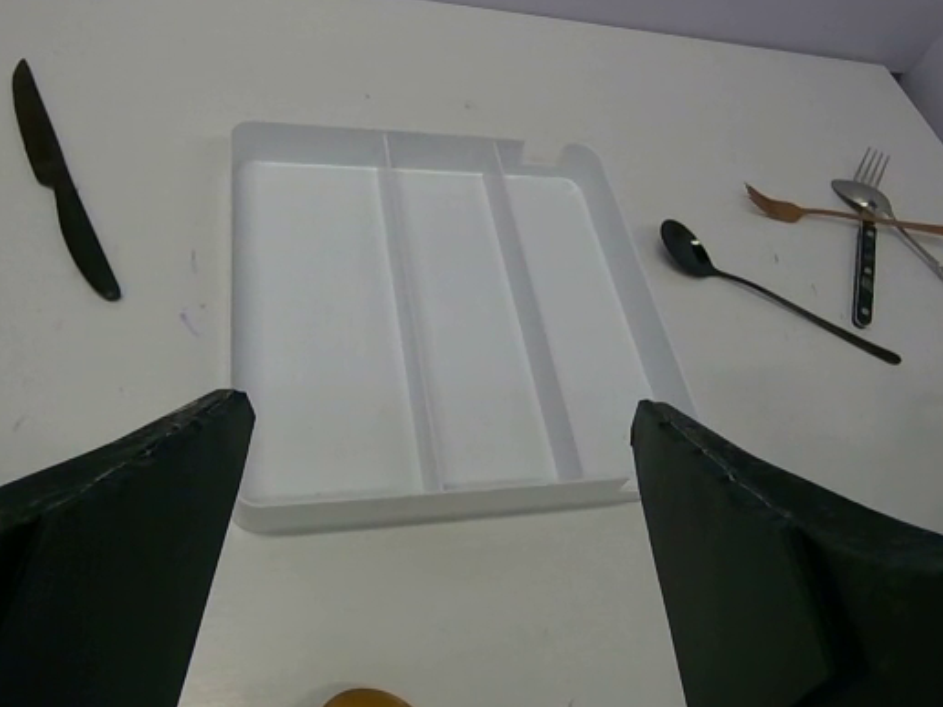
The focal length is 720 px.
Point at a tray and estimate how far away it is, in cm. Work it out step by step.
Pixel: (448, 349)
Edge pixels: (233, 328), (662, 328)
Size in pixels = 662 - 233 = 429 px
Actual size ≈ 26.8 cm
Distance = focal length * actual size / size in pixels = 720 * 26.8 / 429 = 45.0 cm
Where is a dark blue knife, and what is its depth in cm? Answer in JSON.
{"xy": [41, 143], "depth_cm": 45.1}
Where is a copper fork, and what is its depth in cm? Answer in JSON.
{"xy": [781, 209], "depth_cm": 60.5}
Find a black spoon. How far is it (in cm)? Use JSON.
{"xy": [682, 245], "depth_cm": 52.7}
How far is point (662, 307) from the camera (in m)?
0.511
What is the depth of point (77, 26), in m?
0.525
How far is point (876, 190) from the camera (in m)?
0.654
